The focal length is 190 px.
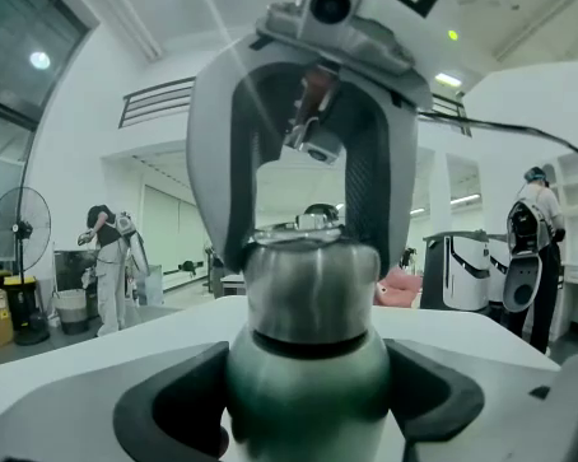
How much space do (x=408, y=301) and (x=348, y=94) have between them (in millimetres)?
2028

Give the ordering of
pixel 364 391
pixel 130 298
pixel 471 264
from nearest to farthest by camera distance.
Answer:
pixel 364 391, pixel 471 264, pixel 130 298

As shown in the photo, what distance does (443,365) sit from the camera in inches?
2.07

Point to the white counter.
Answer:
(82, 368)

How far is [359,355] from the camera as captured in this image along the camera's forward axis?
2.67 inches

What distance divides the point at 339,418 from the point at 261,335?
0.159ft

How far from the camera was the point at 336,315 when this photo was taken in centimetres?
6.9

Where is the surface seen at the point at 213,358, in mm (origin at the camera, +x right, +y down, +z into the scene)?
(-37, 59, 76)

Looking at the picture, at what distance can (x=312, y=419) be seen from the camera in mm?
54

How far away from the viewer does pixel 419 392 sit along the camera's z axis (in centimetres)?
5.4

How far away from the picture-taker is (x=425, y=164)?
274.1 centimetres

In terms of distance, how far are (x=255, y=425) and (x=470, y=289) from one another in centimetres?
237.4

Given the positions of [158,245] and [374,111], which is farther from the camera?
[158,245]

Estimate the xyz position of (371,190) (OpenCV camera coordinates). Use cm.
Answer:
(3.4, -1.8, 7.6)

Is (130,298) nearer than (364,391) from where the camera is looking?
No

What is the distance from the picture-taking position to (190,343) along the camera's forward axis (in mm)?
240

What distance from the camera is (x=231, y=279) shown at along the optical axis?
248.6cm

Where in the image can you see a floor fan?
[22, 234]

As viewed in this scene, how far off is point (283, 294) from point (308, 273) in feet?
0.044
